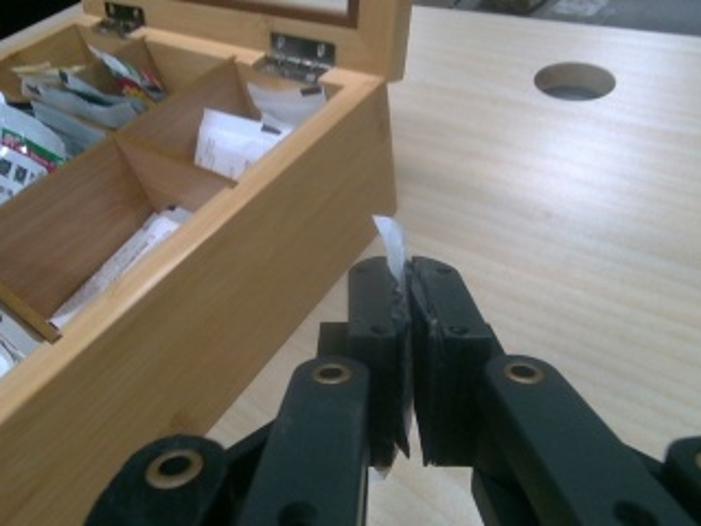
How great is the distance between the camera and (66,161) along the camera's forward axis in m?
0.183

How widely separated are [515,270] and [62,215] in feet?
0.630

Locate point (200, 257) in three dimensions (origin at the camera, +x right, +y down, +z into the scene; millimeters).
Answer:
(-46, -2, 147)

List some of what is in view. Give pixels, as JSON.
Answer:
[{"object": "white sachet", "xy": [391, 244]}]

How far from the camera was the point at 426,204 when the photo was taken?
0.253 metres

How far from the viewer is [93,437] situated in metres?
0.139

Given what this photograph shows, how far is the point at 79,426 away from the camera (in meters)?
0.133

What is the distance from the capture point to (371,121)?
0.197 m

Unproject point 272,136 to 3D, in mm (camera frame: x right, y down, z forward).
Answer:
(-32, -52, 199)

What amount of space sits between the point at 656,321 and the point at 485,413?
0.529 feet

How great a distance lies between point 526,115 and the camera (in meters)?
0.294

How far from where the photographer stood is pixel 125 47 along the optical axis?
252 millimetres

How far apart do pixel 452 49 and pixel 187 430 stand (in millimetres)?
323

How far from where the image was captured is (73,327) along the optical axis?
12.9cm

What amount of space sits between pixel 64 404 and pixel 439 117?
258 millimetres

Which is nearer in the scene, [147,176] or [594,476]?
[594,476]

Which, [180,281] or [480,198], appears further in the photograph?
[480,198]

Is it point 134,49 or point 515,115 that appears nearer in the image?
point 134,49
